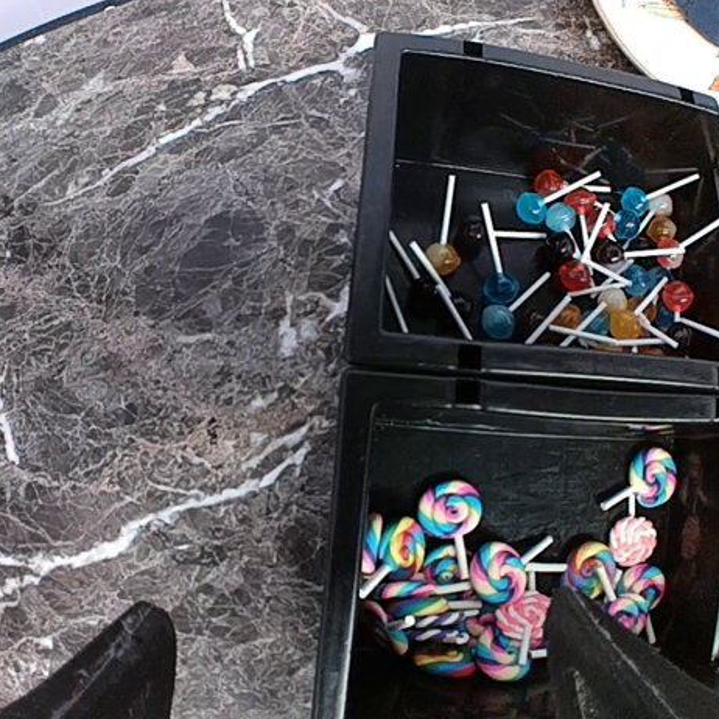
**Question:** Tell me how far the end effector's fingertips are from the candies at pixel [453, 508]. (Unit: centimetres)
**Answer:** 12.0

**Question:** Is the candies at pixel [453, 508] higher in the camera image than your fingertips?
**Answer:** yes

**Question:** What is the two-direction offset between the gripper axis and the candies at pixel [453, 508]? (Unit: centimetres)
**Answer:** right: 3.9; down: 5.5

